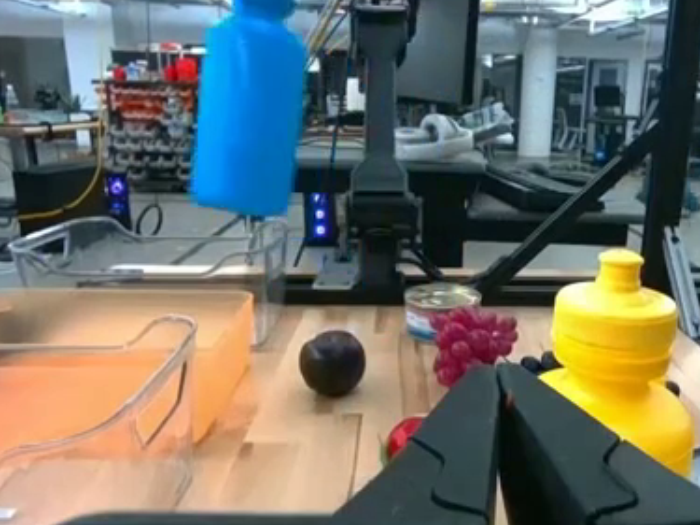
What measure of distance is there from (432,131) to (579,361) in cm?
98.7

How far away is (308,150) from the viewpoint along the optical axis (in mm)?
1243

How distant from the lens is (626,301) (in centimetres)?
21.2

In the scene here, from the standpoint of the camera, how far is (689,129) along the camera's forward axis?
68.3cm

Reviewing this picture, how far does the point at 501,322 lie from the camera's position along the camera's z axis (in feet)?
1.820

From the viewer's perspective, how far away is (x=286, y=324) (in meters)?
0.723

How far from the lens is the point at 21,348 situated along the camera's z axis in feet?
1.477

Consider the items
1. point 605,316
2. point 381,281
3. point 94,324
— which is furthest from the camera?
point 381,281

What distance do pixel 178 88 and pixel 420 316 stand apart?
484.0 centimetres

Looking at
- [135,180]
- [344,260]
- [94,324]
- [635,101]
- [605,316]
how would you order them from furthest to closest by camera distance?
[135,180] > [635,101] > [344,260] > [94,324] > [605,316]

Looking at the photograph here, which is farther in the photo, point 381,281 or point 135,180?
point 135,180

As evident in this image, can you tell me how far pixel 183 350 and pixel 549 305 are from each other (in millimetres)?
519

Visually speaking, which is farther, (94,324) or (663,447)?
(94,324)

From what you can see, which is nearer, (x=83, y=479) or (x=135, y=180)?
(x=83, y=479)

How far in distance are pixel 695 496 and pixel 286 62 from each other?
1.405 ft

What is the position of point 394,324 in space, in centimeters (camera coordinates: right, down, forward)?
(5.5, 7.3, 71.3)

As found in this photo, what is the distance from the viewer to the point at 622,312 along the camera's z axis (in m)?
0.208

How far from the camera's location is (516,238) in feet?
3.553

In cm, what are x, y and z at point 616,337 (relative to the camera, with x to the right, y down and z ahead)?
(9.8, 2.7, 21.0)

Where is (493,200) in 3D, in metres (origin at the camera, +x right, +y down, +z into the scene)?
(0.284, -0.121, 1.165)

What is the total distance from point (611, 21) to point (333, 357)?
15.449 feet

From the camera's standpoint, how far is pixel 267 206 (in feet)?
1.494

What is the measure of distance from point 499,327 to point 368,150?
31.8cm
